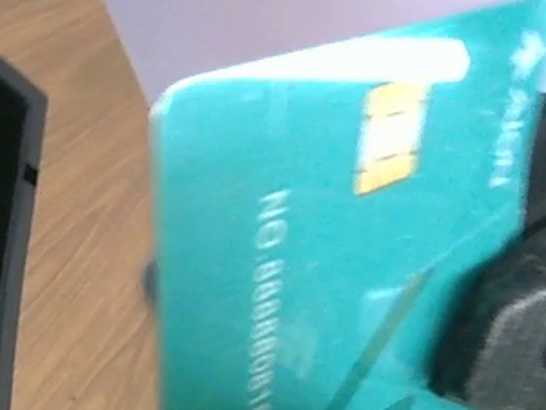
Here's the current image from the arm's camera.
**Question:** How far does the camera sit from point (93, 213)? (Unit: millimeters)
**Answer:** 391

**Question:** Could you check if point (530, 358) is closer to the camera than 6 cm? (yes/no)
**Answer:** no

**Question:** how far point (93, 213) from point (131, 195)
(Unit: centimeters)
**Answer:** 5

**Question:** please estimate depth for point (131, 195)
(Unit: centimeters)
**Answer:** 44

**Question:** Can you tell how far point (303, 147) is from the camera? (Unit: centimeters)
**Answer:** 6

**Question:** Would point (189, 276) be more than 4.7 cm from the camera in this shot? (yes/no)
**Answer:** yes

